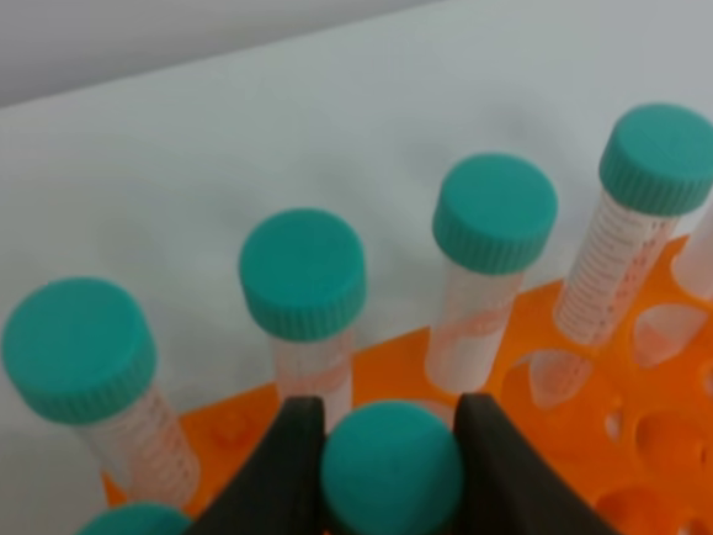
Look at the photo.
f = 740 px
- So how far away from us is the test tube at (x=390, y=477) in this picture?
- 10.2 cm.
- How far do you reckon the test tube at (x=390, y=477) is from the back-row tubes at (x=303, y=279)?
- 3.1 cm.
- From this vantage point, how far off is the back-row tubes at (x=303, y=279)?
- 11.2 cm.
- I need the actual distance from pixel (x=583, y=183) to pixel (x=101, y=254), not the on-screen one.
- 17.3 cm.
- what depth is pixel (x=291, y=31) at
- 33.6 cm.
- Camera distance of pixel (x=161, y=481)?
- 14.1 cm.
